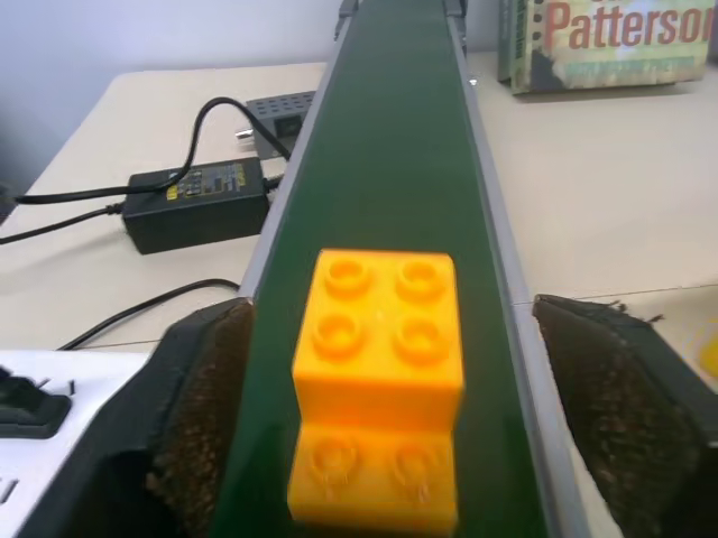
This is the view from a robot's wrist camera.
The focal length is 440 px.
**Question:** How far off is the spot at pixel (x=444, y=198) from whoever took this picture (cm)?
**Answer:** 18.6

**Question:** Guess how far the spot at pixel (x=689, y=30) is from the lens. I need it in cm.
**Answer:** 39.8

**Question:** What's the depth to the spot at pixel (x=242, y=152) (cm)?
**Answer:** 37.6

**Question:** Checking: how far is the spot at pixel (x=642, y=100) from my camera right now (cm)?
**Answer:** 42.2

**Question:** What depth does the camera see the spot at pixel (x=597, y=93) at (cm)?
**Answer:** 43.3

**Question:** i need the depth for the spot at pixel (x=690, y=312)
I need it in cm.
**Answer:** 23.0

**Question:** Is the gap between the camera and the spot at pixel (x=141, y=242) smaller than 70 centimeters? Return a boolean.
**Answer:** True

